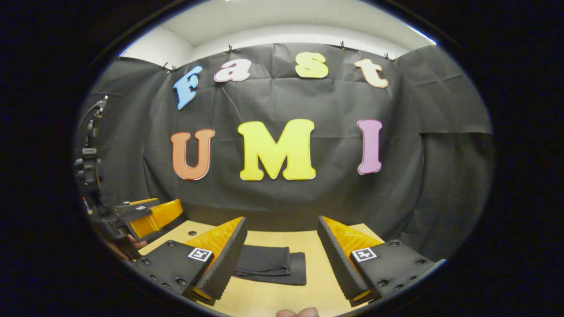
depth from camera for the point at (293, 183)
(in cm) 59.0 cm
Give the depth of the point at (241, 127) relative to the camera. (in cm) 58.8 cm
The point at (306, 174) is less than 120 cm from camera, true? yes
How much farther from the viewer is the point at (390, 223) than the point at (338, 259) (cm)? 52.7 cm
